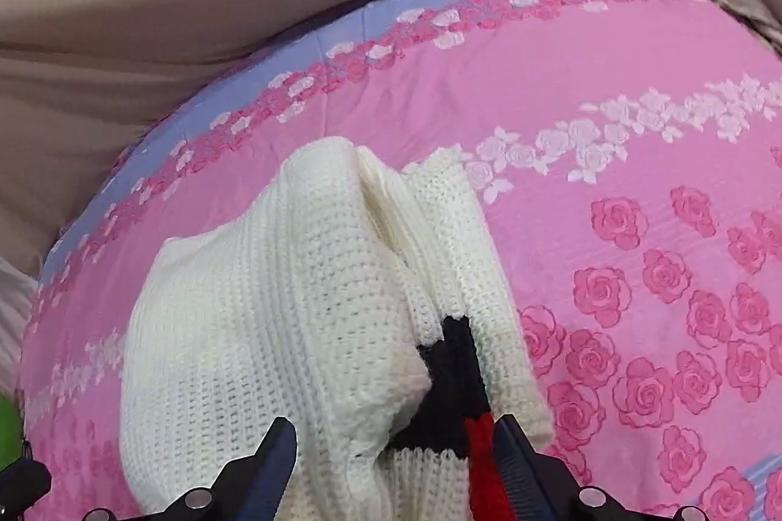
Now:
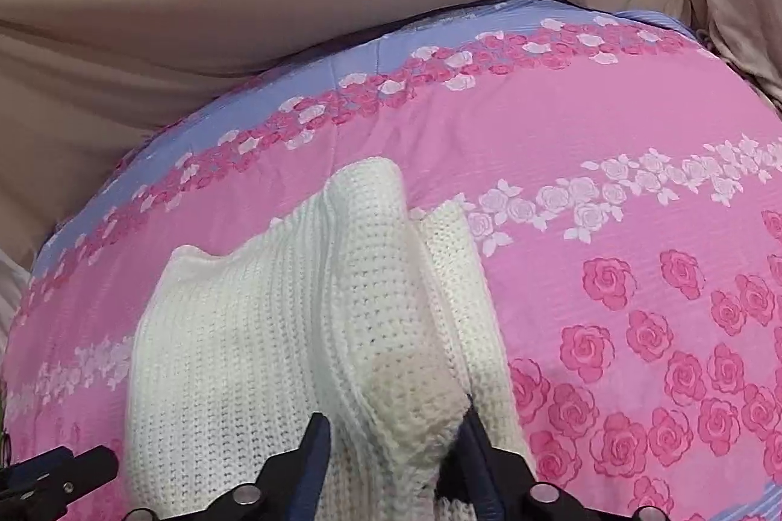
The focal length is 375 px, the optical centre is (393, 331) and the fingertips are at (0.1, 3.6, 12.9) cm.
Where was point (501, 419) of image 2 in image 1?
[512, 368]
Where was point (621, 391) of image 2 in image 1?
[642, 335]
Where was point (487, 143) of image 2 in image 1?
[481, 94]
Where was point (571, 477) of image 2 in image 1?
[595, 430]
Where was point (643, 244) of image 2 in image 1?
[651, 182]
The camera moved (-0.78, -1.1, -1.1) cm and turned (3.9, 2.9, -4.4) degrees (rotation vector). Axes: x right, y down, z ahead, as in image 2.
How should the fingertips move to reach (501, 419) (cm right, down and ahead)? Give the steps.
Match in image 1: (512, 368)
Lens distortion: too large to triangulate
Depth by eye ≈ 16.5 cm
Right of the camera ≈ 5.0 cm
Down from the camera ≈ 4.1 cm
From the fingertips = (right, down, depth) − fingertips = (5.0, 4.1, 16.5) − (0.1, 3.6, 12.9) = (4.9, 0.5, 3.6) cm
Would closing now pinch that exact spot? no
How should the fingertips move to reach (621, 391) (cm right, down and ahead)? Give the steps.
Match in image 1: (642, 335)
Lens distortion: too large to triangulate
Depth by eye ≈ 17.9 cm
Right of the camera ≈ 12.7 cm
Down from the camera ≈ 3.3 cm
From the fingertips = (right, down, depth) − fingertips = (12.7, 3.3, 17.9) − (0.1, 3.6, 12.9) = (12.6, -0.3, 5.0) cm
Would closing now pinch that exact spot? no
